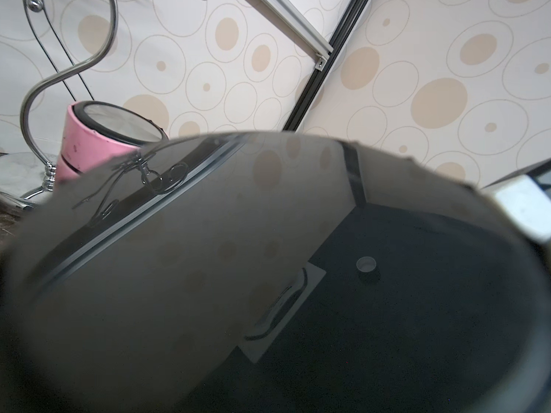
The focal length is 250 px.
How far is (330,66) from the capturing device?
73.5 cm

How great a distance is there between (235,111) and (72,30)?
1.190 ft

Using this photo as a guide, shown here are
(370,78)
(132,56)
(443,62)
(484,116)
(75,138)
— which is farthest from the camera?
(370,78)

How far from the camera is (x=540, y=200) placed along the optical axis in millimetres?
115

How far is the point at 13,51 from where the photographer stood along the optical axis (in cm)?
33.8

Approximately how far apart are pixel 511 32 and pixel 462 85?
10.4 centimetres

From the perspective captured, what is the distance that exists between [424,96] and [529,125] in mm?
192

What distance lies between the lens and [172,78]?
0.51m

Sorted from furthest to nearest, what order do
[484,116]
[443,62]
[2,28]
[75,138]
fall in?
[443,62] > [484,116] > [2,28] > [75,138]

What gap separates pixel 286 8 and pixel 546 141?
1.809 feet

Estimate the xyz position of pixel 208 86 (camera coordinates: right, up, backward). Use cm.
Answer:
(-15.9, 26.4, -57.2)

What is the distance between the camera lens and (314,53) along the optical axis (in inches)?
27.64

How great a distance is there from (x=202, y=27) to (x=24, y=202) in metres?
0.42

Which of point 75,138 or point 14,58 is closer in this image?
point 75,138

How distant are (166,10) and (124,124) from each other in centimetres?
41.0

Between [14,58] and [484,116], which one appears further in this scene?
[484,116]

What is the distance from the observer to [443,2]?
580mm

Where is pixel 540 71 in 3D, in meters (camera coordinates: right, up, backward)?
(0.481, 0.231, -0.490)

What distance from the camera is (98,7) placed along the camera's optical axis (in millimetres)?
374

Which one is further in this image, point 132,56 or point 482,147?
point 482,147

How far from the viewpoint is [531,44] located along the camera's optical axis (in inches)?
19.56

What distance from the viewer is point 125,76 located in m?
0.45

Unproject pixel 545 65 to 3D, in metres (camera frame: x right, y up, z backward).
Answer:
(0.485, 0.239, -0.486)
